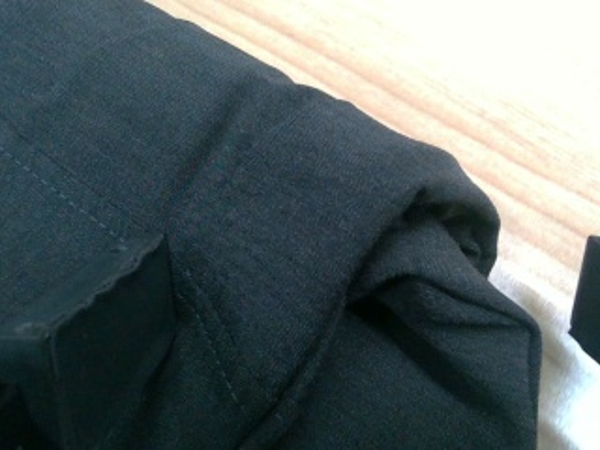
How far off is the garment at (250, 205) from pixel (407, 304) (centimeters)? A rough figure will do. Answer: roughly 4 centimeters
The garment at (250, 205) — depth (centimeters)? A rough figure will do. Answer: roughly 10 centimeters
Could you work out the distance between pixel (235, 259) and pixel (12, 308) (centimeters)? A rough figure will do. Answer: roughly 5 centimeters
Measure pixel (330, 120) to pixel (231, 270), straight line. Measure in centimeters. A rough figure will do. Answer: roughly 4 centimeters
